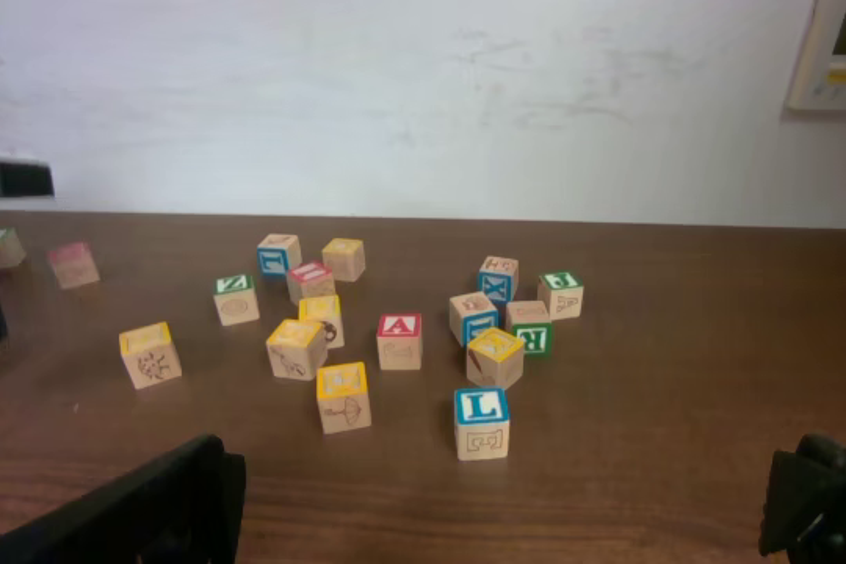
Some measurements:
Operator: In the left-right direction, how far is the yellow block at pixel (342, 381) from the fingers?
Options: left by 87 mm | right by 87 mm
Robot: left by 87 mm
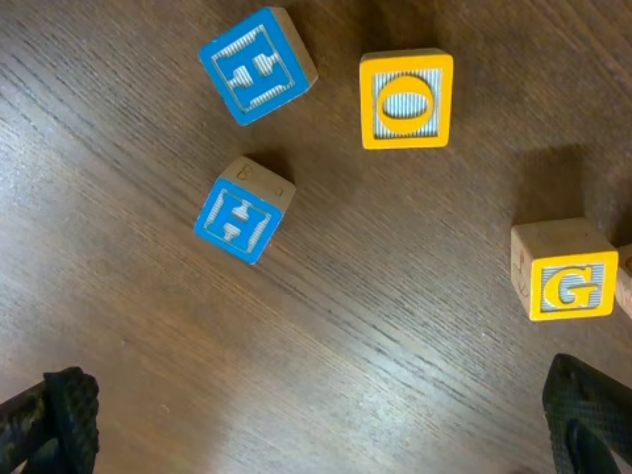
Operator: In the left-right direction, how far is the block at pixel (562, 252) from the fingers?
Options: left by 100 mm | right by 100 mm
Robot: right by 100 mm
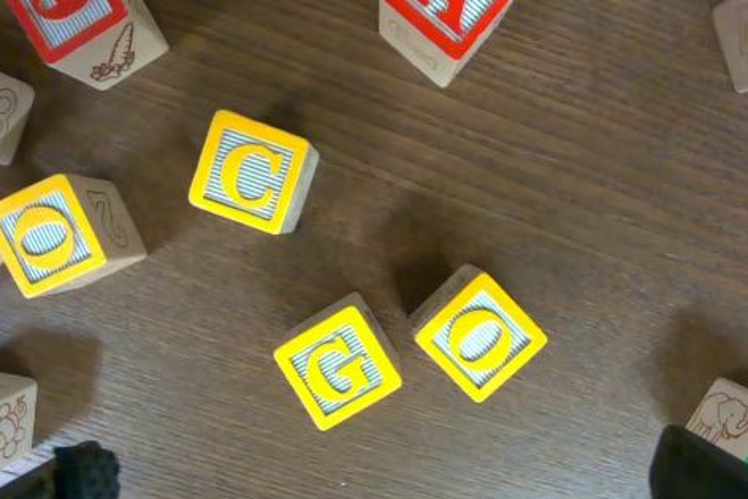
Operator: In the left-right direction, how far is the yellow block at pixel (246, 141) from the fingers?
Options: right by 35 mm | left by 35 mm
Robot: left by 35 mm
